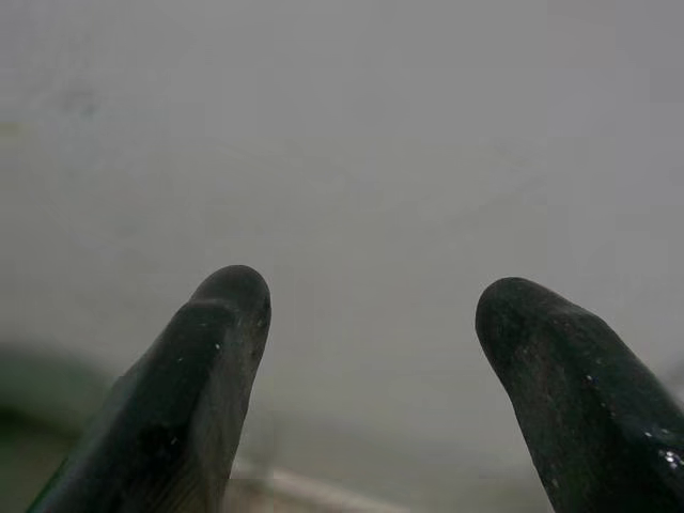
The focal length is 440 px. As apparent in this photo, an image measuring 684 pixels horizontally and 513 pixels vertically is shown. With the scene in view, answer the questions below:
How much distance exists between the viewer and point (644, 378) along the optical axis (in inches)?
2.45

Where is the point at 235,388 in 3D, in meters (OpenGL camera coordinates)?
(-0.020, -0.024, -0.077)

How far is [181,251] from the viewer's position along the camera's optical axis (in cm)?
35.1

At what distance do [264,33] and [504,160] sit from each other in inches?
5.28

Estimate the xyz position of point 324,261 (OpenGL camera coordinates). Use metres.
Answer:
(-0.015, -0.004, -0.312)

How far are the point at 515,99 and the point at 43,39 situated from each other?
0.257 metres

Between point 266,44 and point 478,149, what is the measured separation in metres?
0.117

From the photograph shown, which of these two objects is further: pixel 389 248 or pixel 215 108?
pixel 389 248

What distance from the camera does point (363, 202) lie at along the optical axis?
0.871ft

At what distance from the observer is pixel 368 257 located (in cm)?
29.7

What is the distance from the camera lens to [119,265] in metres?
0.393

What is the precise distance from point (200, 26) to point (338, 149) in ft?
0.301

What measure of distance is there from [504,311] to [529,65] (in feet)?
0.454

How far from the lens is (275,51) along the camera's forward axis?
213 mm

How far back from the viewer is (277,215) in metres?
0.293

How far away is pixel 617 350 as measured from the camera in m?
0.067

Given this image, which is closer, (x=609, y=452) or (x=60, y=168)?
(x=609, y=452)

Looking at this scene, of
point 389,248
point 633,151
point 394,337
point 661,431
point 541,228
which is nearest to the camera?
point 661,431

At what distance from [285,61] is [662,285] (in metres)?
0.241

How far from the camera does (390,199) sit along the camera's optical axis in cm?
25.8

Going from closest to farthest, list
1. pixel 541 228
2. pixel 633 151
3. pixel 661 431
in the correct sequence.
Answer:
pixel 661 431, pixel 633 151, pixel 541 228

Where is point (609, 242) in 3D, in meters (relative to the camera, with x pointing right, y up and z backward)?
(0.145, 0.007, -0.237)

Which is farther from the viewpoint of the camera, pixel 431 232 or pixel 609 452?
pixel 431 232
